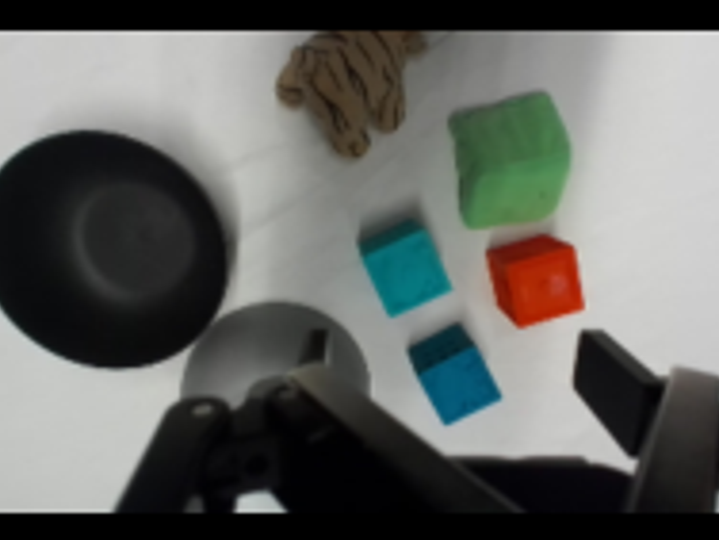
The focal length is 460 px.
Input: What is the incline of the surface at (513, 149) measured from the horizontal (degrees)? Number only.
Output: 35
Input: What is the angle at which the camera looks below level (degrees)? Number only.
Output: 76
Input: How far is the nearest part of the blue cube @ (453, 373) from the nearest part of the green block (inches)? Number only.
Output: 3.6
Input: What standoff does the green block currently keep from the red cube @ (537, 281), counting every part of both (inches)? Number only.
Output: 0.7
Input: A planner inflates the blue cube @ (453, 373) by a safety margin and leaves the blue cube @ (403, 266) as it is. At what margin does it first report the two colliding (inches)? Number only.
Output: 1.9
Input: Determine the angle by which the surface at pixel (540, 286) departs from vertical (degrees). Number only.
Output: 87
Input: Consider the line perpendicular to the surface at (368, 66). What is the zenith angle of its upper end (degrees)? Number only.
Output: 7
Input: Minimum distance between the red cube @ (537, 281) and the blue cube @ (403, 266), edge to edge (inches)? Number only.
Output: 1.8
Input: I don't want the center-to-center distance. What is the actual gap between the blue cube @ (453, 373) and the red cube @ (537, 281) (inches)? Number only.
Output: 1.3
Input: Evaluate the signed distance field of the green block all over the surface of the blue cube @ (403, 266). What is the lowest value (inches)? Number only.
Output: 1.5
